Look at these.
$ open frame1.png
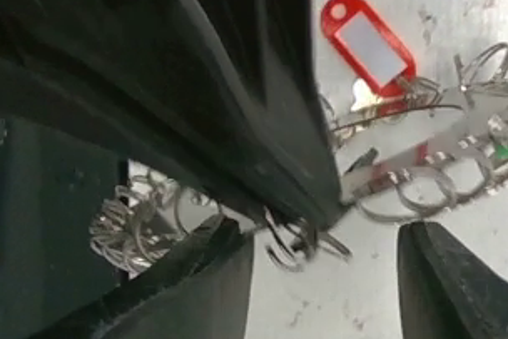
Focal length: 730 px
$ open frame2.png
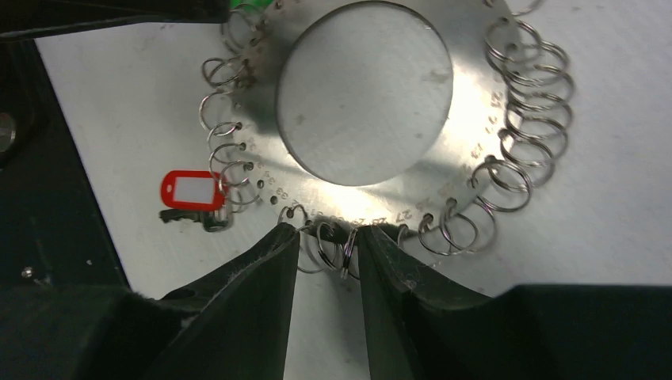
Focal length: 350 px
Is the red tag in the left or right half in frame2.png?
left
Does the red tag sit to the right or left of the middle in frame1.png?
right
